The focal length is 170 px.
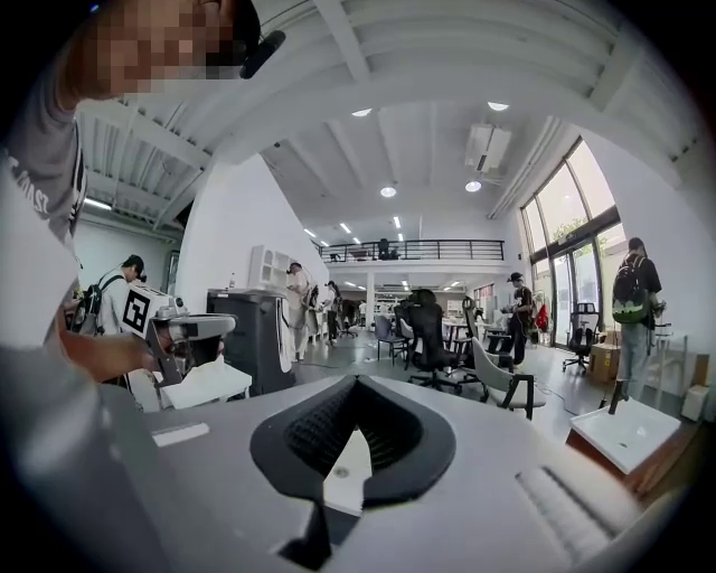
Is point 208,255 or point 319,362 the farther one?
point 319,362

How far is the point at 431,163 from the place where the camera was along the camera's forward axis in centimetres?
468.9

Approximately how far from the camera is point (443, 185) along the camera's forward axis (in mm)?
5629

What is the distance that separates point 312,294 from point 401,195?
6.132m

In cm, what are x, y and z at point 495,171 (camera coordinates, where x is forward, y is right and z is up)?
(389.0, 442.5, 386.0)

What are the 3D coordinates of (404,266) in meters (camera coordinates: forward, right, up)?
(6.080, 1.684, 0.865)

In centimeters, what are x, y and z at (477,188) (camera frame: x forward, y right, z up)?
(426.0, 379.5, 327.2)

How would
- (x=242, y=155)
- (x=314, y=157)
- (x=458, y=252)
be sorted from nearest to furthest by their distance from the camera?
(x=242, y=155) < (x=314, y=157) < (x=458, y=252)

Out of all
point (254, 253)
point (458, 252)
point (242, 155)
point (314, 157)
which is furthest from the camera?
point (458, 252)

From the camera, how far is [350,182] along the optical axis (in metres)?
6.353

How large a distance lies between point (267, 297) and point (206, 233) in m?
0.812

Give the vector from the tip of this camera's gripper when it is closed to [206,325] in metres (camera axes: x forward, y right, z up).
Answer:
(0.091, -0.221, 0.001)

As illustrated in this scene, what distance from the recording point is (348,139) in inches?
169.12

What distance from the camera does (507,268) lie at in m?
4.935

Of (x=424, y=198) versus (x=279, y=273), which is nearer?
(x=279, y=273)

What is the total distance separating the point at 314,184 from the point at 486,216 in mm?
7094

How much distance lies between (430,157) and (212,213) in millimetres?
6251

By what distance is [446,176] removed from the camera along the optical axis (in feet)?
16.813

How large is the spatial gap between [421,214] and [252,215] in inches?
241.58

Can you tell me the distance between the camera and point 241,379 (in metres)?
0.836

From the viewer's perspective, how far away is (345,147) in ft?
14.919

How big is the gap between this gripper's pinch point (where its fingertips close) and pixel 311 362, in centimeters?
289.6

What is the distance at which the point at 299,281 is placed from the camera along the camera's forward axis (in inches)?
102.33

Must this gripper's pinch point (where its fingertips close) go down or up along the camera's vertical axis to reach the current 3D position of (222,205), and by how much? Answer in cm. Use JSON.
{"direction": "up", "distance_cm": 86.6}

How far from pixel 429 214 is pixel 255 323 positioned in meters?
7.173

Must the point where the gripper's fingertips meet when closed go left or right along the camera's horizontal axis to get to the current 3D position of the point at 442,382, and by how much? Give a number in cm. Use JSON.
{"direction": "right", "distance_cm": 96.5}
